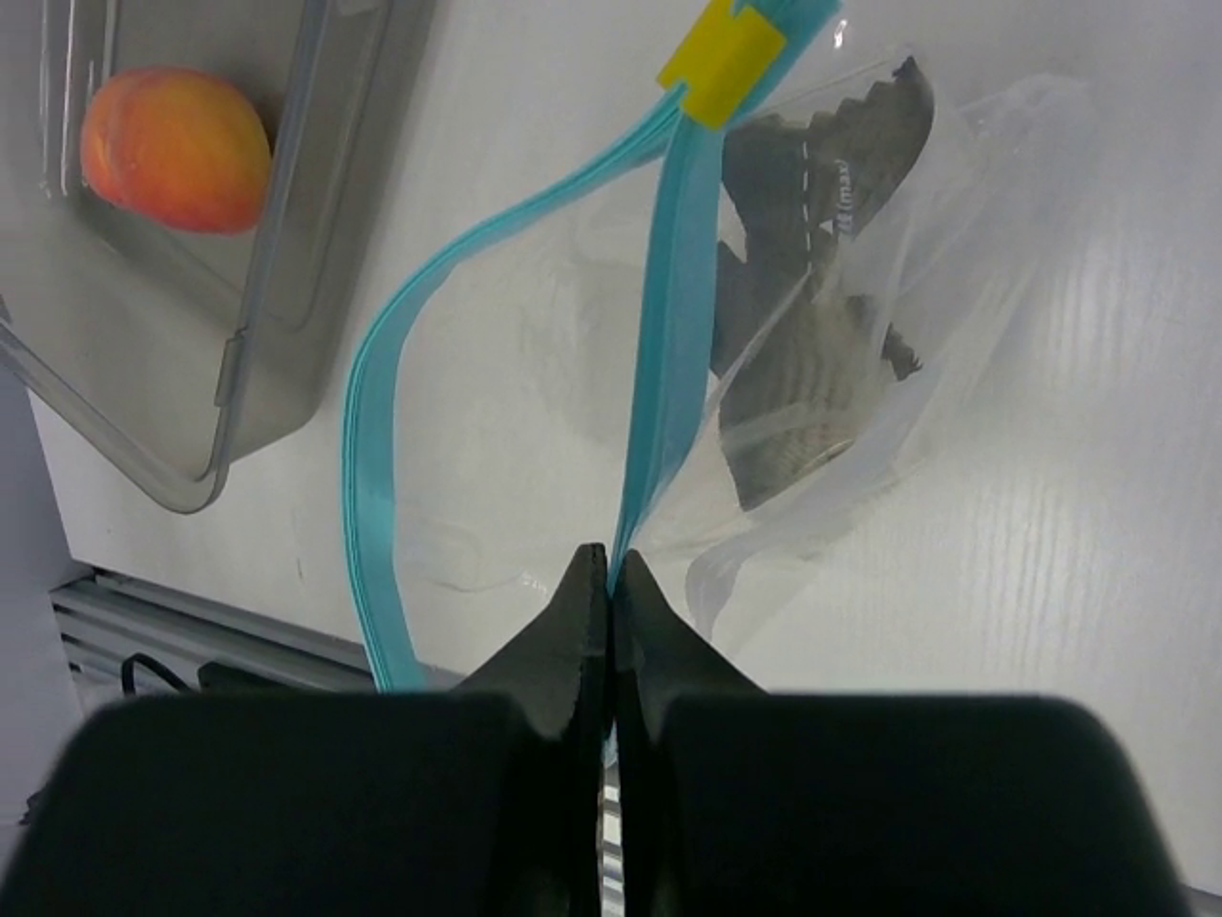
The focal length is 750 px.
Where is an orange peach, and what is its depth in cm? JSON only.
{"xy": [176, 151], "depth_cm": 33.2}
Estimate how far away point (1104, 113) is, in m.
0.228
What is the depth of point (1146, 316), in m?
0.238
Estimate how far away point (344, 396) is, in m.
0.413
